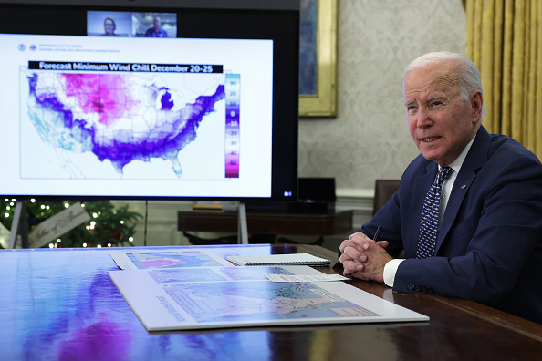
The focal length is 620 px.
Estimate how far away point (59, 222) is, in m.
2.658
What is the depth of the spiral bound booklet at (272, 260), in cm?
175.5
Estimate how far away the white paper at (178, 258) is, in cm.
176.2
